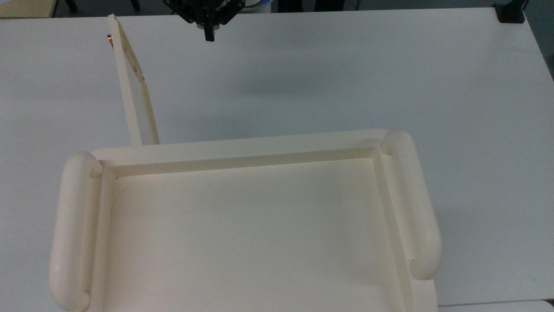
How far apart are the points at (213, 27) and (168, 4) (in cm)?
8.4
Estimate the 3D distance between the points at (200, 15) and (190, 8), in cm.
3.3
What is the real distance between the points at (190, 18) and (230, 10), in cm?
6.9
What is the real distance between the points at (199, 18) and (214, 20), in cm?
2.5
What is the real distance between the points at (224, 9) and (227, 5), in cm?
1.0
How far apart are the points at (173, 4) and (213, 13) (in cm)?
6.2
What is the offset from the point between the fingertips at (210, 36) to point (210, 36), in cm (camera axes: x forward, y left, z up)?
0.0, 0.1, -0.1
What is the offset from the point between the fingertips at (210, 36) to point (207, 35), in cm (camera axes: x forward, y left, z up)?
-1.6, 0.2, -0.4
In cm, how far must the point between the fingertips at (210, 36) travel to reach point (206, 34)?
2.0
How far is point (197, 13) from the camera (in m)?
0.61
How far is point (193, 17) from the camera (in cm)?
63.1
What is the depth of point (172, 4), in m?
0.60
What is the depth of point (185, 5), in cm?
63.1
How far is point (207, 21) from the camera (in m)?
0.66
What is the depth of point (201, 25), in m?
0.64
